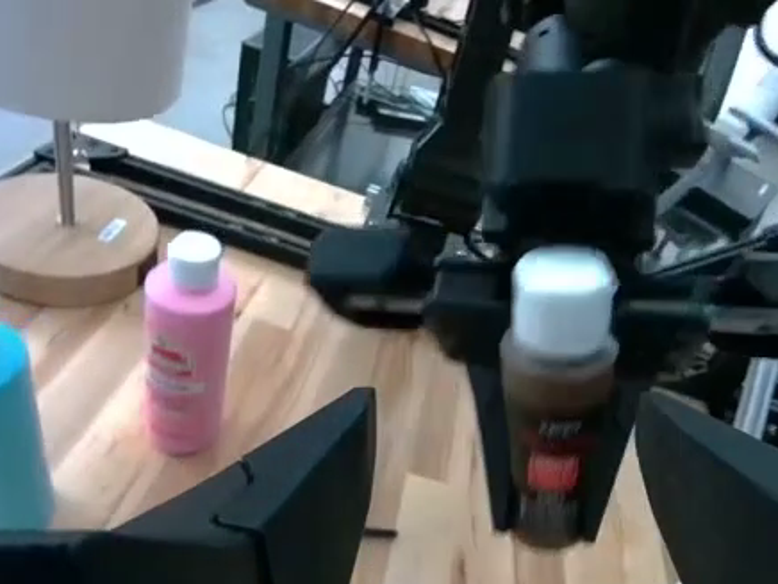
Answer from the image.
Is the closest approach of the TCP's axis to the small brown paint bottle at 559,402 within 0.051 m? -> yep
